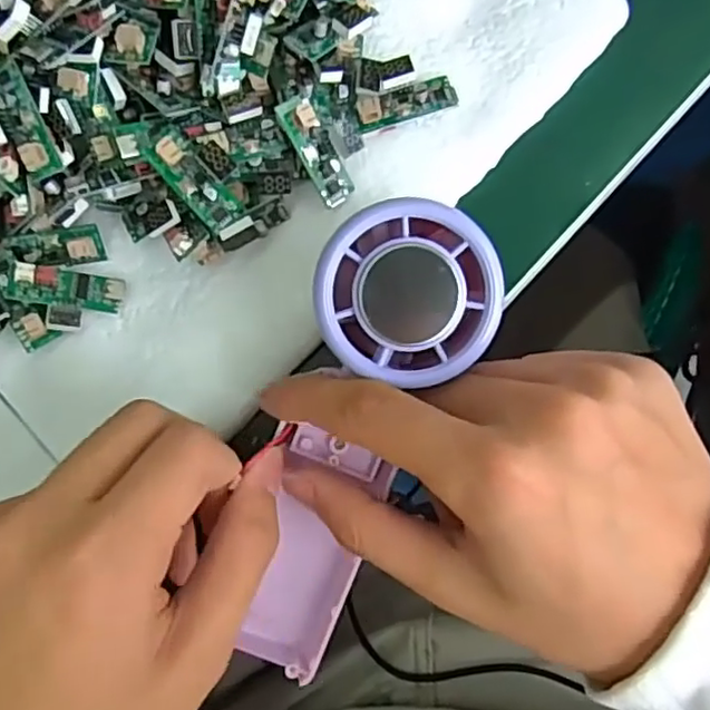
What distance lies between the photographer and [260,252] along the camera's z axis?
26.2 centimetres

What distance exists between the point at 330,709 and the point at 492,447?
26.4cm

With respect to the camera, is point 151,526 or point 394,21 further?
point 394,21

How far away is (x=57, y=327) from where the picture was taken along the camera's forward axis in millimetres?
259

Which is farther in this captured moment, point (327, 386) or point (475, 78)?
point (475, 78)

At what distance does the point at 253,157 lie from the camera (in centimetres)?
24.8

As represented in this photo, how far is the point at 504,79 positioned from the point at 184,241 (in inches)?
5.17

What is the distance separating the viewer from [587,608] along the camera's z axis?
0.180m

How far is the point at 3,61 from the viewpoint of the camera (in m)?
0.231

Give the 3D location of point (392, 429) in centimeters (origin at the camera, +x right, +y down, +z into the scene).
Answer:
(1.0, 2.1, 19.2)

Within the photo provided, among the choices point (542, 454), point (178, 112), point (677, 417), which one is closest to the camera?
point (542, 454)

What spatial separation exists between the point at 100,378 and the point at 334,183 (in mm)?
115

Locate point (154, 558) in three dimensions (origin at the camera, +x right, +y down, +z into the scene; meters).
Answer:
(-0.052, 0.053, 0.180)

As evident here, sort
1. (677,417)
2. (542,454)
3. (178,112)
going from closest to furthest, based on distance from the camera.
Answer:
(542,454) < (677,417) < (178,112)

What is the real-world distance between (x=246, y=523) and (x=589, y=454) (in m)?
0.100

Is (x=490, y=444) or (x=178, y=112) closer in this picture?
(x=490, y=444)

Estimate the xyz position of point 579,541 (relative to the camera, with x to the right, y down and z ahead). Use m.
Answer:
(0.057, 0.047, 0.175)

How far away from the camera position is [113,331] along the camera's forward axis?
26.5cm

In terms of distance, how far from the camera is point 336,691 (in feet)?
1.235

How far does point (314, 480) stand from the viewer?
0.732ft

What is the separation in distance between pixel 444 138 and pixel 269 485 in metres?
0.141

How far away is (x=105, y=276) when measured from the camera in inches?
10.33
